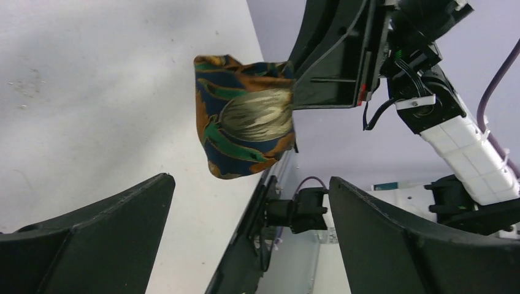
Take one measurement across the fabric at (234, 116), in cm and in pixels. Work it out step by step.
Real size ≈ 5.9 cm
Opposite edges: (196, 117), (292, 115)
Apparent size = √((292 − 196)² + (117 − 115)²) = 96 px
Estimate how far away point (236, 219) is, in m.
0.508
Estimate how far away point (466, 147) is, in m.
0.337
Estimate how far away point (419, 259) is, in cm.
6.4
